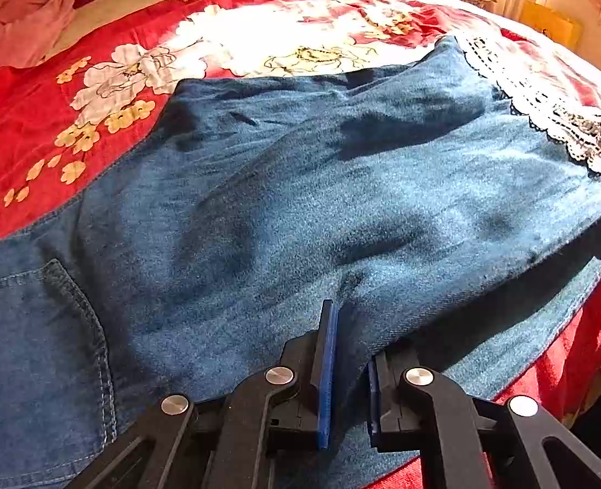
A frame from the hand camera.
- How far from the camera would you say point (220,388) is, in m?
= 0.11
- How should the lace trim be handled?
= Hold it gently and avoid pulling on it, so the lace doesn't snag or tear.
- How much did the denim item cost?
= The photo can't show its price.
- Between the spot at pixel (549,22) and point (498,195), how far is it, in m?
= 1.64
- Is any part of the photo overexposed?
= Yes, the sunlit area at the top.
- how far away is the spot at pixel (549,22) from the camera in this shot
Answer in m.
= 0.97
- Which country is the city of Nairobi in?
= Nairobi is in Kenya.
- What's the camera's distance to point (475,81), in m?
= 0.21
